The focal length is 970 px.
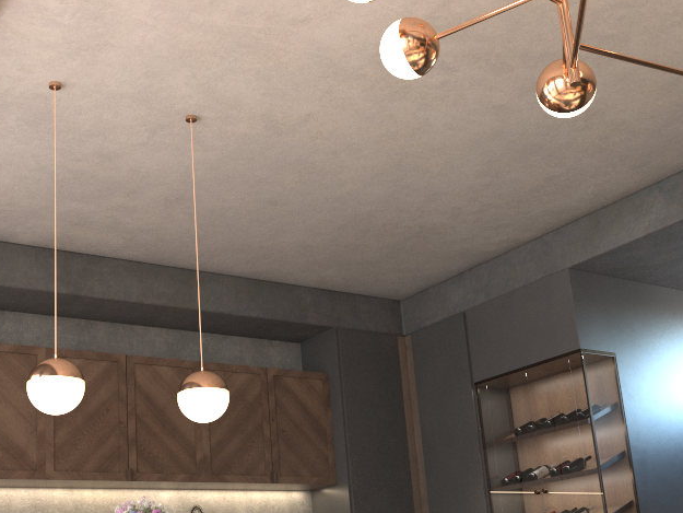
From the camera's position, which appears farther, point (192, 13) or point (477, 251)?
point (477, 251)

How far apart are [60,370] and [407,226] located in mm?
3112

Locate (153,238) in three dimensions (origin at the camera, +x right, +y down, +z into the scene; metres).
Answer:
(-1.23, -0.11, 6.28)

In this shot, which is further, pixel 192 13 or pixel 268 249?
pixel 268 249

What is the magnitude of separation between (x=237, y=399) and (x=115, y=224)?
166 centimetres

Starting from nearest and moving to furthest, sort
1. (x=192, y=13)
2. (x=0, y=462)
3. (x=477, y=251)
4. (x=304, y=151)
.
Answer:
(x=192, y=13), (x=304, y=151), (x=0, y=462), (x=477, y=251)

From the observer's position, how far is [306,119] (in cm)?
499

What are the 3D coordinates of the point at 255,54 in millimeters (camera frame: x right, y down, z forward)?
(-387, -895, 4385)

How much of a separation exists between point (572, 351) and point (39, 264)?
3.54 meters

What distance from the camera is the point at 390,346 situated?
772 cm

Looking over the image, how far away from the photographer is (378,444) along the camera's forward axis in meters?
7.32

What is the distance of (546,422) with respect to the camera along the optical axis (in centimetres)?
655

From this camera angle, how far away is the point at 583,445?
627 cm

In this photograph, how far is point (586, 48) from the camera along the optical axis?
293 centimetres

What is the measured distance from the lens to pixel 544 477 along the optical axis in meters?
6.49

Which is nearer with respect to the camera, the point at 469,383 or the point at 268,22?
the point at 268,22

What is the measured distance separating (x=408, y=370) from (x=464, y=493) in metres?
1.16

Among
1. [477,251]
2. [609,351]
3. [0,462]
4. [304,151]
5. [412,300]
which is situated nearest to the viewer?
[304,151]

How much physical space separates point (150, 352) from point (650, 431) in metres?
3.55

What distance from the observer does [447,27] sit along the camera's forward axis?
434 centimetres

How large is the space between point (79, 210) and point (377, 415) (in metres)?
2.90

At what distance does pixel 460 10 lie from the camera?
13.9ft

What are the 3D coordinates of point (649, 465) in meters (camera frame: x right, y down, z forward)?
(2.05, 1.39, 6.44)
